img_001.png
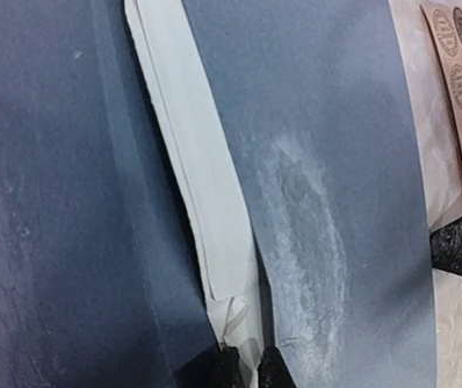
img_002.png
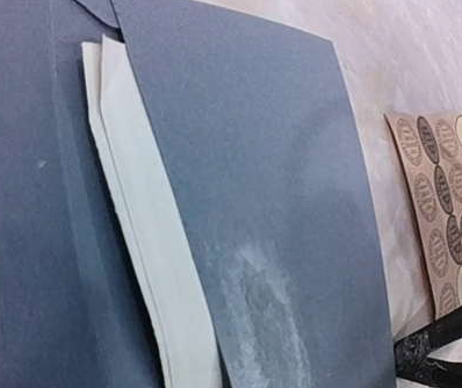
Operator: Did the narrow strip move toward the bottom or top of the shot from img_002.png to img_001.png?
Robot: Top
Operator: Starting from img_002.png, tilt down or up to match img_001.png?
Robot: Down
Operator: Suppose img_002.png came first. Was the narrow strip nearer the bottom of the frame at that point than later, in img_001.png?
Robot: Yes
